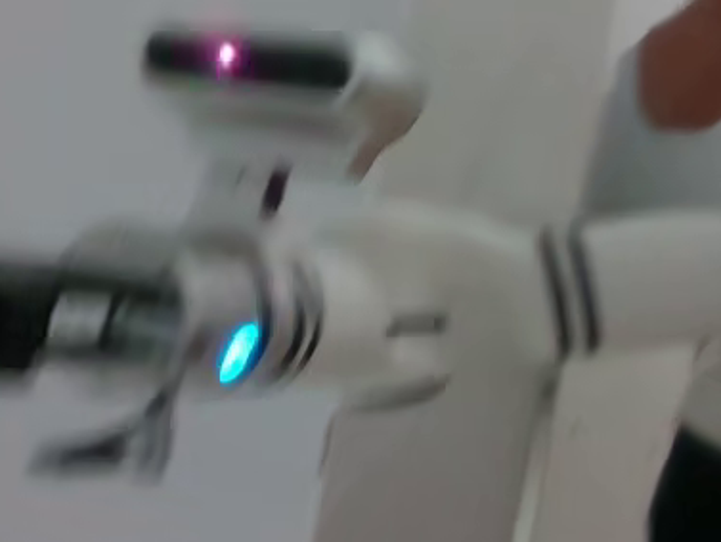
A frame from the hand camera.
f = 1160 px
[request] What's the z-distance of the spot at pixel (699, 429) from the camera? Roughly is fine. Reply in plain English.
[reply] The range from the camera to the spot at pixel (699, 429) is 1.09 m.
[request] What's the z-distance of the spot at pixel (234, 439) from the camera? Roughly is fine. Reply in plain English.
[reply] The range from the camera to the spot at pixel (234, 439) is 0.81 m.
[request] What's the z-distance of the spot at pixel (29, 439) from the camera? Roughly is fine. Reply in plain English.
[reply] The range from the camera to the spot at pixel (29, 439) is 0.80 m.
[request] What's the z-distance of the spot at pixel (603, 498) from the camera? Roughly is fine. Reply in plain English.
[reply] The range from the camera to the spot at pixel (603, 498) is 1.84 m.
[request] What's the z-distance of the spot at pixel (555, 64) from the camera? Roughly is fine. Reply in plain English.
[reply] The range from the camera to the spot at pixel (555, 64) is 1.96 m.
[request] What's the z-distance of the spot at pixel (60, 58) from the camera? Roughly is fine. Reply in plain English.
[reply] The range from the camera to the spot at pixel (60, 58) is 0.78 m.
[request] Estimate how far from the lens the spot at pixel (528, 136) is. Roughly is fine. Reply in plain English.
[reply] The estimated depth of the spot at pixel (528, 136) from the camera is 1.96 m.
